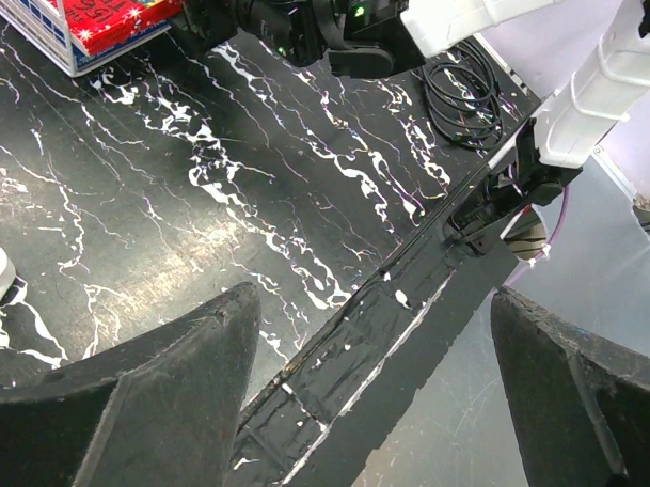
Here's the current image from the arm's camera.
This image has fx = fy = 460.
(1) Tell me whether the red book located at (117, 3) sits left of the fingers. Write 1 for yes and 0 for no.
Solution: 1
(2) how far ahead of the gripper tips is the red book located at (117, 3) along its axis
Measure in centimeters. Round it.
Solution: 36
